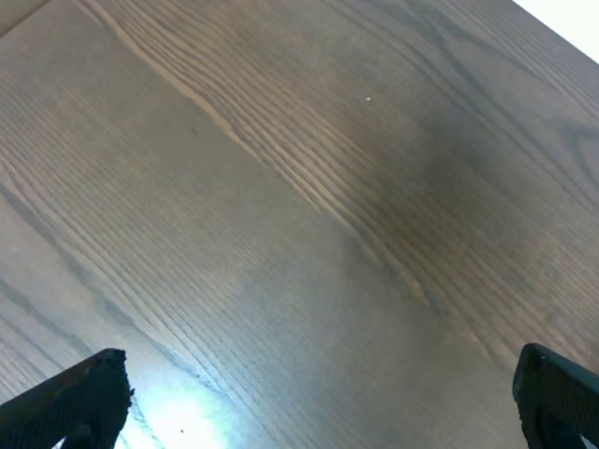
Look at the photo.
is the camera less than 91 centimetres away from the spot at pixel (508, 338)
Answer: yes
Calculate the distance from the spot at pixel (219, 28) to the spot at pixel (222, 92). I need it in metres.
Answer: I get 0.08 metres.
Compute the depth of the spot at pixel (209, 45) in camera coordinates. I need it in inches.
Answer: Depth: 17 inches.
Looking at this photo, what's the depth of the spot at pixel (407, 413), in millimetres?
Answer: About 357 millimetres.
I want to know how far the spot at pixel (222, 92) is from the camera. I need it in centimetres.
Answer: It's roughly 43 centimetres from the lens.
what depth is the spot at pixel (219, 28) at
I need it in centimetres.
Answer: The depth is 45 centimetres.
